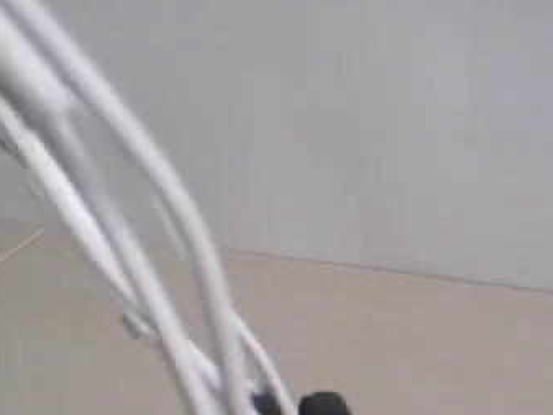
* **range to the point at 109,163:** 84 centimetres
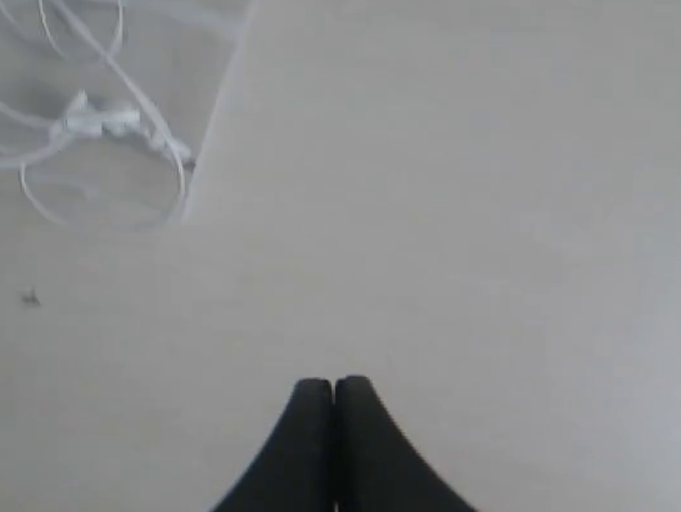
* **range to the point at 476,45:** 31 centimetres
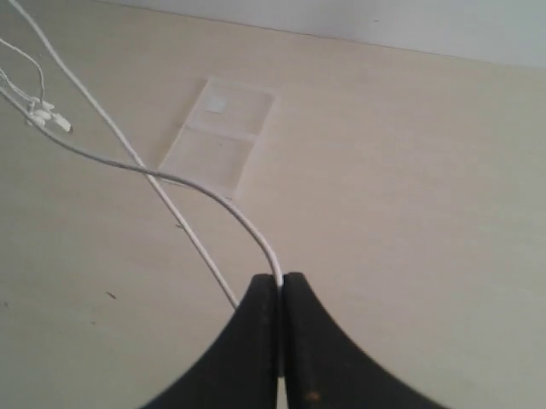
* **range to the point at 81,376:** 43 centimetres
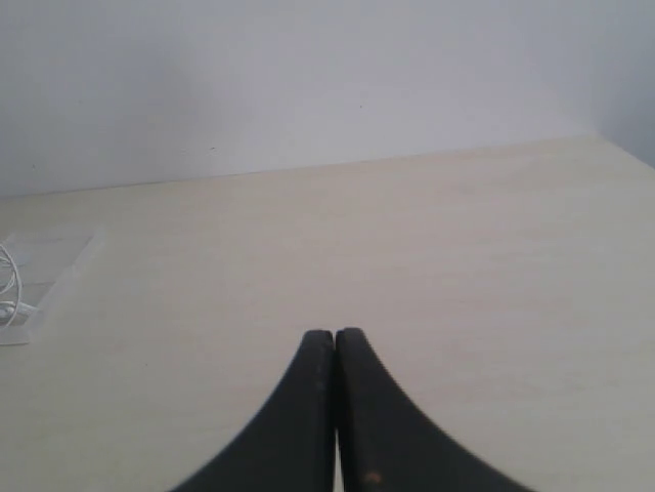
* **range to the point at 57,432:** 35 centimetres
